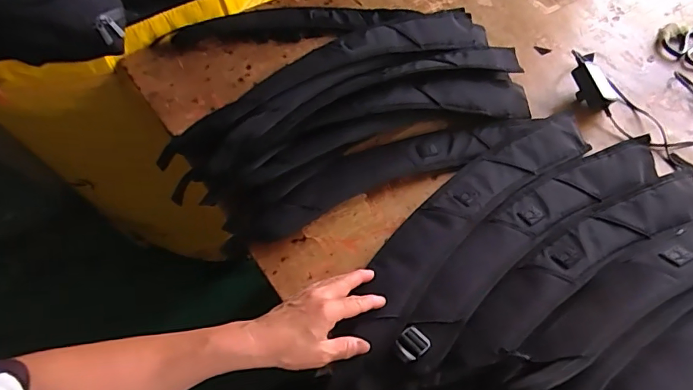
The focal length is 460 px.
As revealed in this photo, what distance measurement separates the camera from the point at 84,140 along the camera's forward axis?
869 millimetres

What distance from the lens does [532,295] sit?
0.49 meters

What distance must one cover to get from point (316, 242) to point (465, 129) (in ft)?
0.90

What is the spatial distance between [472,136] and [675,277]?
0.30m

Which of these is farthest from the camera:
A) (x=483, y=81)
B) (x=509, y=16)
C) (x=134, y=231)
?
(x=134, y=231)

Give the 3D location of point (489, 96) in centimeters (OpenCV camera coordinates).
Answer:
(21.2, -14.6, 66.9)

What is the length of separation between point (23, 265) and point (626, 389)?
1608mm

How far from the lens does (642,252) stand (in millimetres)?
497

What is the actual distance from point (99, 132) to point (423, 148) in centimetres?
58.8

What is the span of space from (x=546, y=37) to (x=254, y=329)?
0.69 m

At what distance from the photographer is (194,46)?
80.5cm

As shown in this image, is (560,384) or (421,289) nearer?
(560,384)

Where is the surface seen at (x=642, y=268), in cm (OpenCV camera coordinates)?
(31.8, 7.8, 48.1)

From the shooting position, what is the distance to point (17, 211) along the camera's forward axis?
144.0 cm

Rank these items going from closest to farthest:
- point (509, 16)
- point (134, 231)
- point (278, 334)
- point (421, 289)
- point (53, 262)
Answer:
point (278, 334)
point (421, 289)
point (509, 16)
point (134, 231)
point (53, 262)

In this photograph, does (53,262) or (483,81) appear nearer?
(483,81)

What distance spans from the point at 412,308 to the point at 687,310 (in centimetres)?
26.9

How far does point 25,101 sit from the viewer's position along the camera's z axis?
2.589 feet

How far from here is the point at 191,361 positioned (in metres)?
0.42

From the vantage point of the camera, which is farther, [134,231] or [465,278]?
[134,231]

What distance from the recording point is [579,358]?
1.340ft

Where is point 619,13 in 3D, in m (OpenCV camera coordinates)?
(0.521, -0.346, 0.836)

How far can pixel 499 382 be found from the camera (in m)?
0.41
